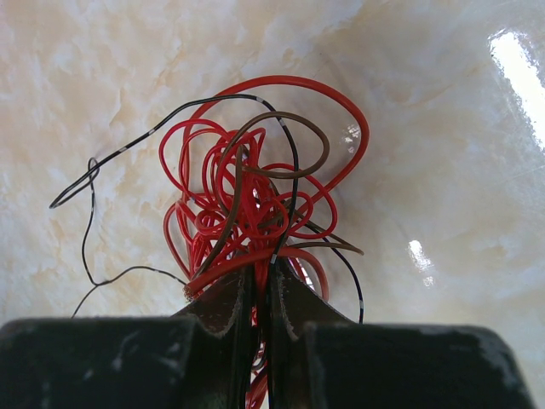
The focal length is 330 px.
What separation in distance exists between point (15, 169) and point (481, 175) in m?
0.33

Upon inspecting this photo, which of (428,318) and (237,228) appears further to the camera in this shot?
(428,318)

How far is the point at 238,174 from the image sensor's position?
122 millimetres

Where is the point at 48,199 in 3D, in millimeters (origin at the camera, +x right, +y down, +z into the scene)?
(-182, -6, 268)

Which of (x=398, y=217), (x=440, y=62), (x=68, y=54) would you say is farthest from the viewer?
(x=68, y=54)

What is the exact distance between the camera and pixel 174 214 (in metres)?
0.21

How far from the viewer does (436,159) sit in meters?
0.14

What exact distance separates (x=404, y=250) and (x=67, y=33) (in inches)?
9.00

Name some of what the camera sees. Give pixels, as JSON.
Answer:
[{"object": "cables", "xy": [255, 204]}]

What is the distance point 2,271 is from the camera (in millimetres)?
350

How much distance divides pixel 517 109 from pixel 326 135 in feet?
0.24

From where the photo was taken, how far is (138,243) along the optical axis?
23.8 centimetres

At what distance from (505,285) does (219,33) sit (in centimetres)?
17.3

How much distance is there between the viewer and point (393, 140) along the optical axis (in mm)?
142

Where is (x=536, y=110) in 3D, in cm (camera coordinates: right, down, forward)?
(9.4, -3.5, 11.8)

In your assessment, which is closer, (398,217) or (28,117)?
(398,217)

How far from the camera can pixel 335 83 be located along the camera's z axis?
0.474 feet

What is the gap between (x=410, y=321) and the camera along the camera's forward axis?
0.549 ft
